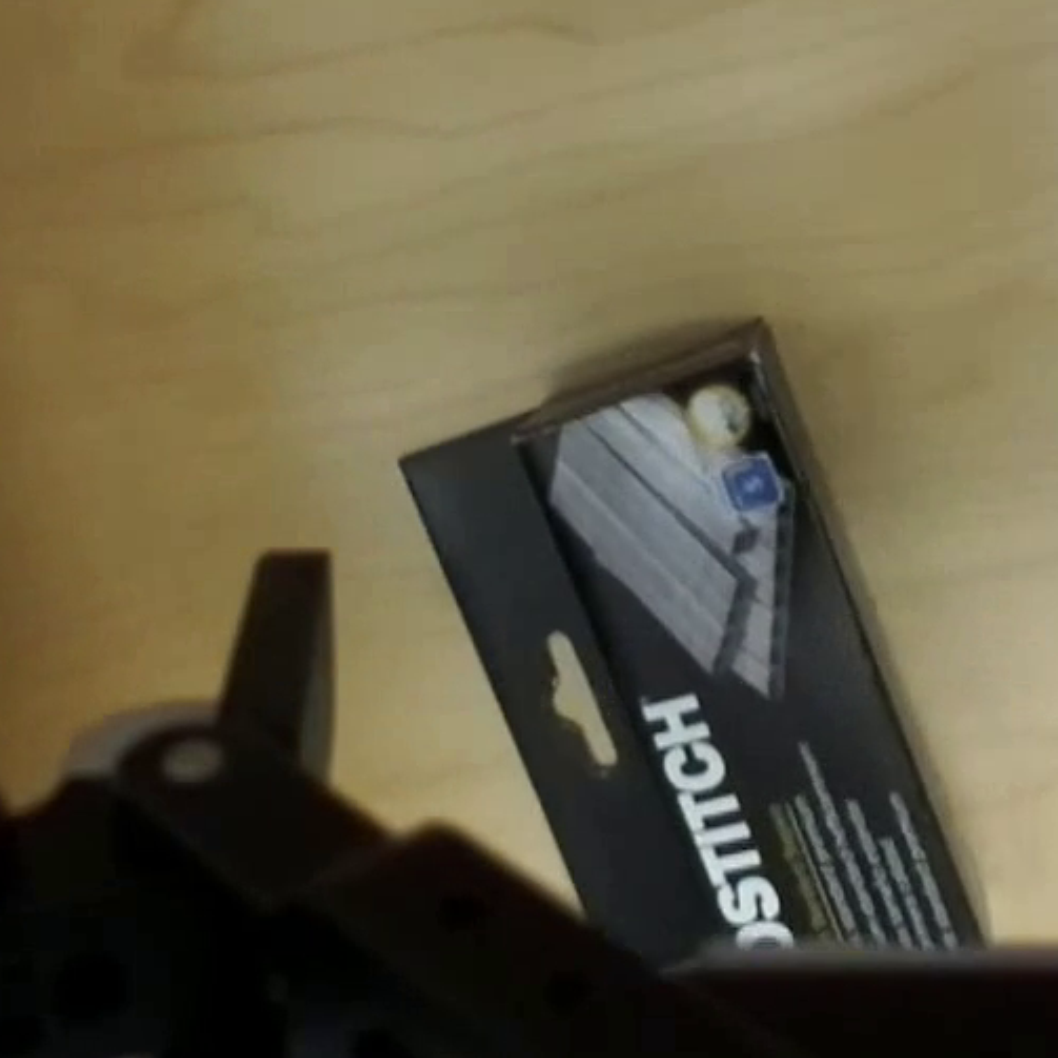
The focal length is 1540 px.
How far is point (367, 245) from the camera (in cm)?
27.5
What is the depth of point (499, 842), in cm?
29.8
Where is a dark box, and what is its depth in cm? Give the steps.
Pixel: (690, 661)
Endpoints: (522, 756), (872, 629)
Size in pixels = sqrt((872 - 522)**2 + (756 - 629)**2) = 372 px
Physical size ~ 6.9 cm
Distance from the camera = focal length * physical size / size in pixels = 1540 * 6.9 / 372 = 28.6 cm
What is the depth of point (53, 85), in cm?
28.4
